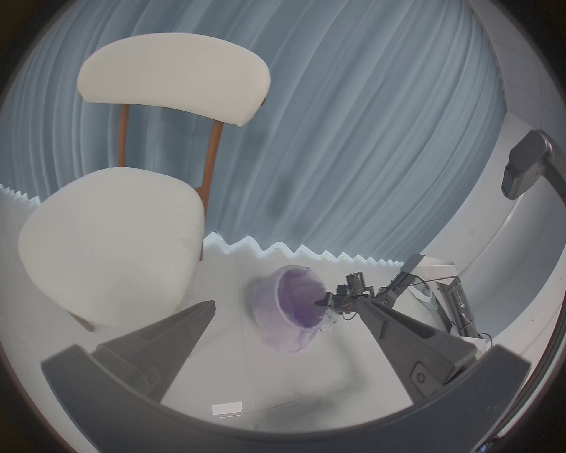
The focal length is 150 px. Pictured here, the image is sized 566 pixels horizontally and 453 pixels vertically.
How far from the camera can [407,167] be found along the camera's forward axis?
2.356ft

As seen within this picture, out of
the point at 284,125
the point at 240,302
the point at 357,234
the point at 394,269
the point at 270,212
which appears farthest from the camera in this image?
the point at 394,269

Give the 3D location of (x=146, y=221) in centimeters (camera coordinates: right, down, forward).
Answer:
(-23.5, -1.0, 21.0)

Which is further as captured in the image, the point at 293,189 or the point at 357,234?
the point at 357,234

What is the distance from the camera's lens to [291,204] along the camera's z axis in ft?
2.22

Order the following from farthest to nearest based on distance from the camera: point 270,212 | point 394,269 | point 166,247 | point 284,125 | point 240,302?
point 394,269 > point 270,212 > point 240,302 > point 284,125 > point 166,247

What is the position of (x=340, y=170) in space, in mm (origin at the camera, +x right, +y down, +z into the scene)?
(274, -270, 670)

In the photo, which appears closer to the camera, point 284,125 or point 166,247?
point 166,247

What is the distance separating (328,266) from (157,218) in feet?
3.34

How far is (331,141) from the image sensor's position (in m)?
0.52

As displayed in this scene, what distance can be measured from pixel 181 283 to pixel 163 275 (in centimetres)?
2.8

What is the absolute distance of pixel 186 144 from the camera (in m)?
0.46

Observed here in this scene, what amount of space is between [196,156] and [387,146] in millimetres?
876

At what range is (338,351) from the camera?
1.930 feet

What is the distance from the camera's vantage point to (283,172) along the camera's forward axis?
64.0 cm

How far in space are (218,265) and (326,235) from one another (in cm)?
64.5

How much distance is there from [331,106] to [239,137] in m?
0.37

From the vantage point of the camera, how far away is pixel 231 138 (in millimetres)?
487

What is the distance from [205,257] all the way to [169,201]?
47.1 cm

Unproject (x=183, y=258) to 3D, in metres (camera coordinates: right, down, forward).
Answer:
(-0.150, 0.047, 0.203)

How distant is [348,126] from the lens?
1.820 ft

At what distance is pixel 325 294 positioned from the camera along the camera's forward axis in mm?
525

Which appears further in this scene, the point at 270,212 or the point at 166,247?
the point at 270,212
